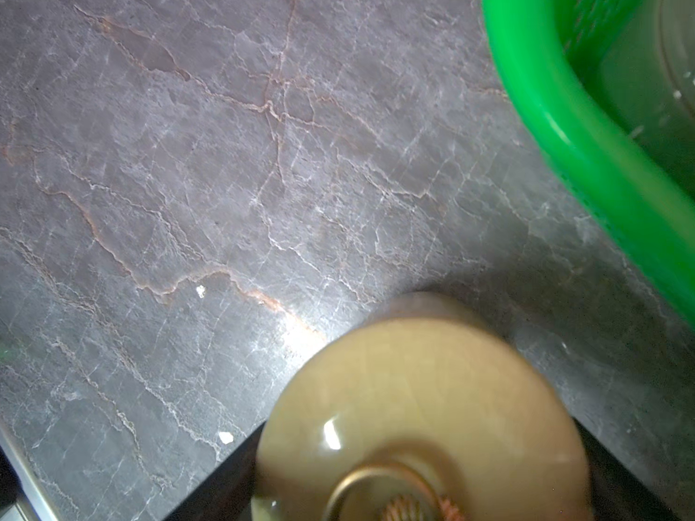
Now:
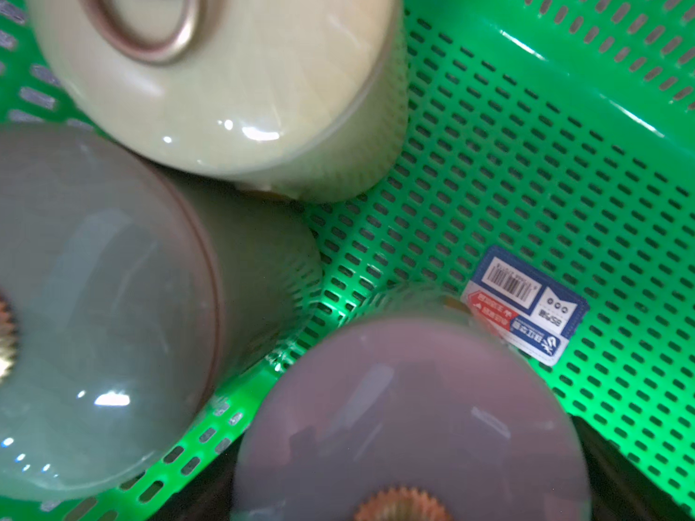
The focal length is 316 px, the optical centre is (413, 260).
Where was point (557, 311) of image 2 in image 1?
out of view
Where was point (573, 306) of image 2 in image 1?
out of view
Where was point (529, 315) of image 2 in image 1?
out of view
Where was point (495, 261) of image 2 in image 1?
out of view
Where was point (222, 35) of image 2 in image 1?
out of view
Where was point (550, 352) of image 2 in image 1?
out of view
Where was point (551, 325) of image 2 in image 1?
out of view
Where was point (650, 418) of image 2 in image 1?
out of view
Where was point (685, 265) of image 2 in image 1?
out of view
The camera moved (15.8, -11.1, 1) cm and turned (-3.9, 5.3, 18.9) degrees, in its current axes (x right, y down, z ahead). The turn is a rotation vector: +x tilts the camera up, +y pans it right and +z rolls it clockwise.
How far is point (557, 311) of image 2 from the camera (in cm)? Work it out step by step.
Match in image 1: out of view, so can't triangulate
Depth ≈ 15.2 cm
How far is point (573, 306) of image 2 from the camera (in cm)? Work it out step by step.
Match in image 1: out of view, so can't triangulate
Depth ≈ 15.2 cm
